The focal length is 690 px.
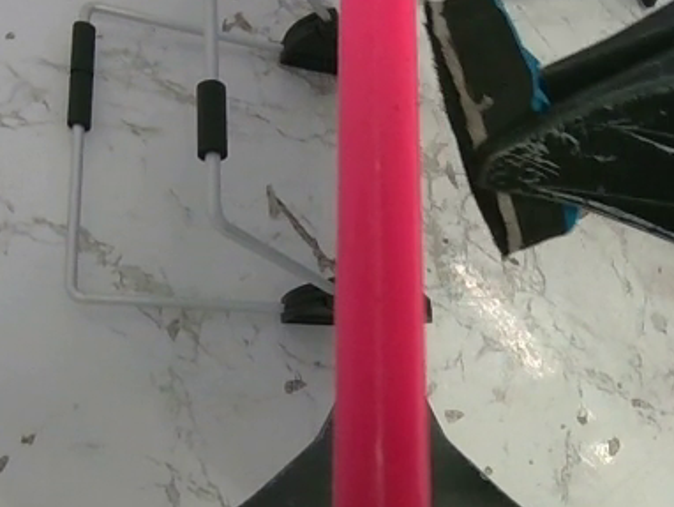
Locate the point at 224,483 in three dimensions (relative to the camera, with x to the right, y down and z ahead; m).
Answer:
(-0.049, 0.101, 0.302)

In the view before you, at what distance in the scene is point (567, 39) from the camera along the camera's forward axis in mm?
488

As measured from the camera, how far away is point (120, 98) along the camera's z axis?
1.165 ft

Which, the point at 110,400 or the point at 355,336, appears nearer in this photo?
the point at 355,336

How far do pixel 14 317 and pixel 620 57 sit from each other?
0.254 meters

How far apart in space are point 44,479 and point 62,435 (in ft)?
0.061

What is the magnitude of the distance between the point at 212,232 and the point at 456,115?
0.188 meters

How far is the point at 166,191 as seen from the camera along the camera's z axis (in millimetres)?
345

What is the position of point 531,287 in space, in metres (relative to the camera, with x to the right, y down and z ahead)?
(0.114, 0.020, 0.398)

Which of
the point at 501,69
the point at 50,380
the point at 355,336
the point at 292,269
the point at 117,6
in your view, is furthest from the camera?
the point at 117,6

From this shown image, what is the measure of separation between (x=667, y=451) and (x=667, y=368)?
0.053 metres

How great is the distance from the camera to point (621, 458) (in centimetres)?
37.5

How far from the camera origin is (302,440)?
12.60 inches

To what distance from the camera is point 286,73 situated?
39.4 cm

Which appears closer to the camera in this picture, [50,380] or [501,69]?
[501,69]

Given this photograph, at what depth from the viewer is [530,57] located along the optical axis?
17.5 cm

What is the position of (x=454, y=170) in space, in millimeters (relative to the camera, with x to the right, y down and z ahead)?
(69, -49, 410)

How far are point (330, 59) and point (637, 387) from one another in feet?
0.860

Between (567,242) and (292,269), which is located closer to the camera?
(292,269)

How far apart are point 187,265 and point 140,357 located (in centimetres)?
4.9

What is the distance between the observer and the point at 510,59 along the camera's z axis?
0.561 feet

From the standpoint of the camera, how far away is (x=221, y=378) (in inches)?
12.56

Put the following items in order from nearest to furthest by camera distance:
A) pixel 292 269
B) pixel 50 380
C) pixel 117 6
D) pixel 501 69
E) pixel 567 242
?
pixel 501 69, pixel 50 380, pixel 292 269, pixel 117 6, pixel 567 242
